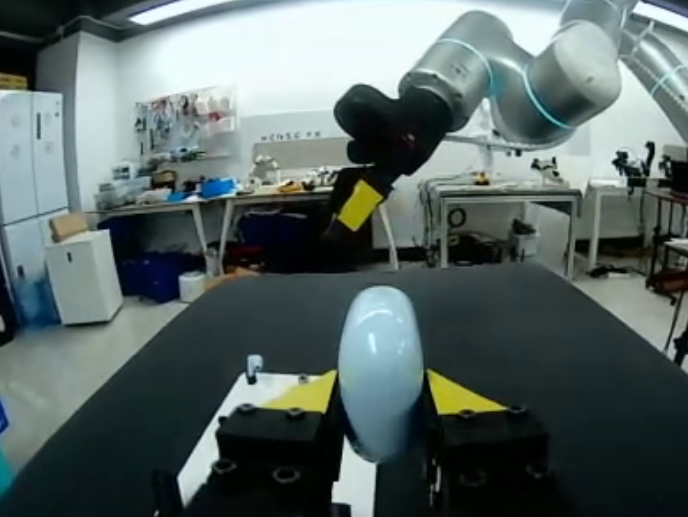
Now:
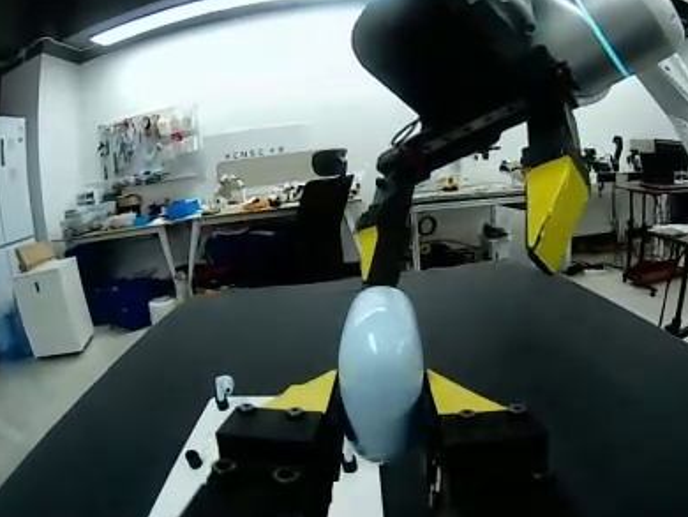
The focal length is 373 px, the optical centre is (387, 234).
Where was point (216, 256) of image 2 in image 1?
[247, 235]
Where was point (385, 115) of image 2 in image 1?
hidden
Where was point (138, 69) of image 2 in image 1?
[177, 49]
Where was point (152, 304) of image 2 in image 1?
[182, 278]
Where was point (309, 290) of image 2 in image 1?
[335, 279]
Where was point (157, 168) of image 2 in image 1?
[194, 146]
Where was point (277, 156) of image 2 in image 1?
[313, 140]
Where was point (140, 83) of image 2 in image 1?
[178, 63]
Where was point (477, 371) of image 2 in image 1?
[482, 370]
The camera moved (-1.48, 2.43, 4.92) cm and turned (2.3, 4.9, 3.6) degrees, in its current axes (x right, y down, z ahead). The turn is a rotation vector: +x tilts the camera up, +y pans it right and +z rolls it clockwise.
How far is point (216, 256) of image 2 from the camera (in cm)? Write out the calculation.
In image 1: (247, 235)
Lens distortion: too large to triangulate
Estimated depth ≈ 251.2 cm
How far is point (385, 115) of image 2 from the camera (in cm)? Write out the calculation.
In image 1: hidden, so can't triangulate
Estimated depth ≈ 299.2 cm
